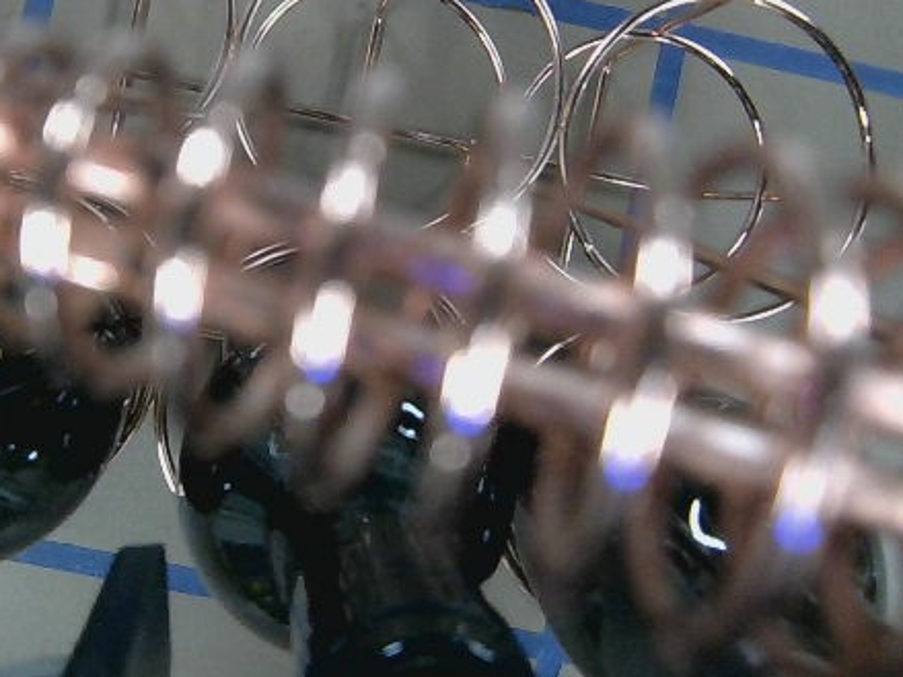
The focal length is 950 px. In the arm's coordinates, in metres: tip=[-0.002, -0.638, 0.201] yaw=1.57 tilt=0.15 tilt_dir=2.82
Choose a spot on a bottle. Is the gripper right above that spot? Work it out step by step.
Bottle: at (385, 616)
Going straight down, the gripper lands at: (383, 582)
Gap right in the image ≈ -0.005 m
Gap up in the image ≈ 0.009 m (measured in the arm's xy plane; from this camera angle, the point appears below the landing spot)
Image right, in the arm's axes = (cos(yaw), sin(yaw)) = (cos(1.57), sin(1.57)) = (0.001, 1.000)
Image up, in the arm's axes = (-sin(yaw), cos(yaw)) = (-1.000, 0.001)
Move = gap right × image right + gap up × image up = -0.005 × (0.001, 1.000) + 0.009 × (-1.000, 0.001) = (-0.009, -0.005) m
New position = tip + move = (-0.002, -0.638) + (-0.009, -0.005) = (-0.011, -0.643) m
Distance to move = √((-0.009)² + (-0.005)²) = 0.010 m
Lined up (within 0.02 m)? 0.010 < 0.02, so yes
